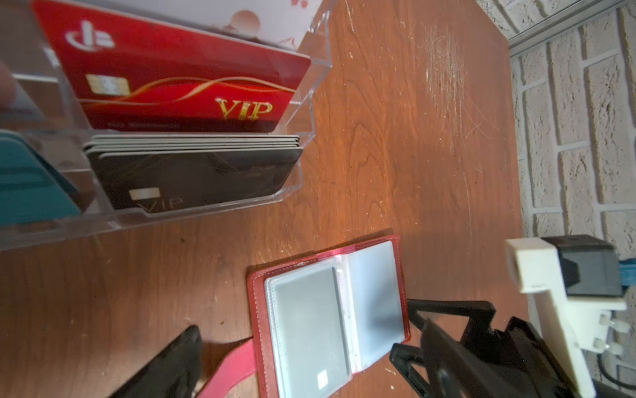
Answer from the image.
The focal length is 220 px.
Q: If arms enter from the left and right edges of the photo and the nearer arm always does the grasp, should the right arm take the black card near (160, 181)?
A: No
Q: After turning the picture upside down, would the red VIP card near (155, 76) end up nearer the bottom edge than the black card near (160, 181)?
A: Yes
